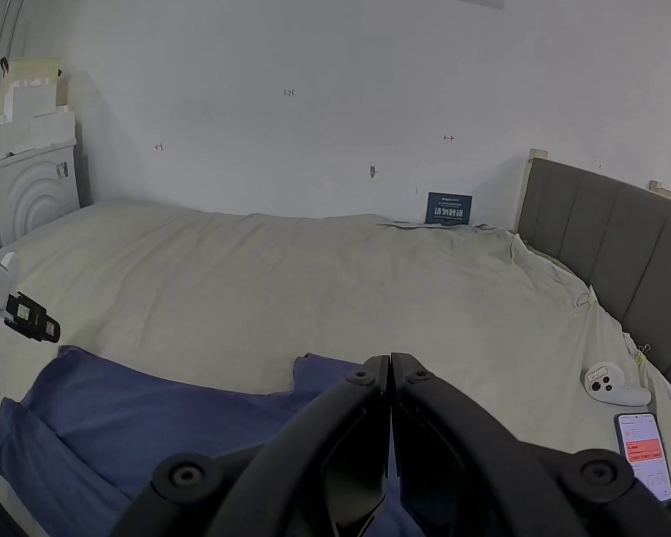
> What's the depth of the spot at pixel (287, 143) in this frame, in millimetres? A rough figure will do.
1025
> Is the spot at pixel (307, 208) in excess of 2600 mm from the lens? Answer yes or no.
no
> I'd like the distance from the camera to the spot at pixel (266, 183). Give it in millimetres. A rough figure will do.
1108
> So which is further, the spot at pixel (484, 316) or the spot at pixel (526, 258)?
spot at pixel (526, 258)
